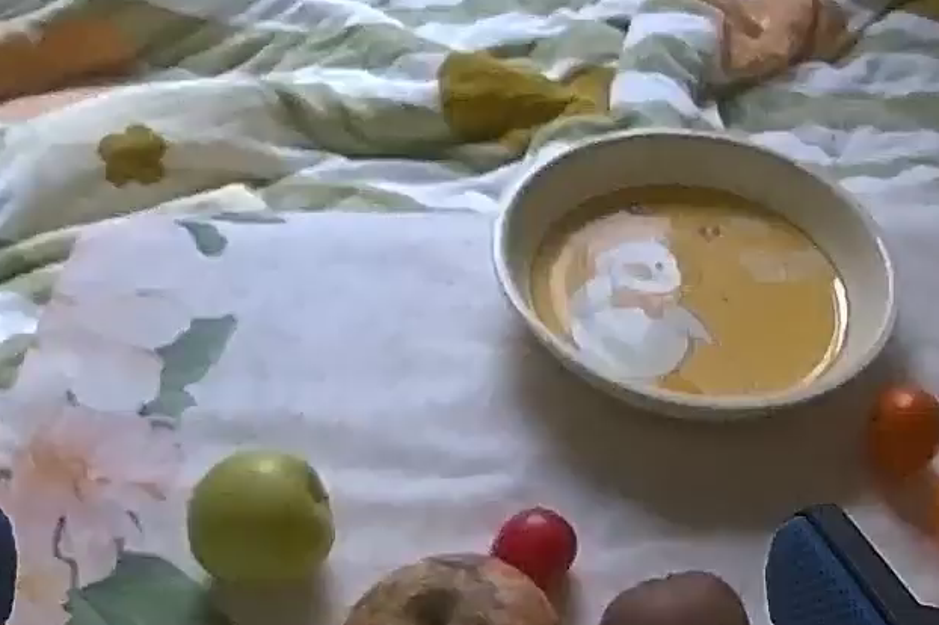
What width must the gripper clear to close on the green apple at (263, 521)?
Roughly 5.2 centimeters

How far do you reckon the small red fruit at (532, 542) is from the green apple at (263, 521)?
Roughly 9.8 centimeters

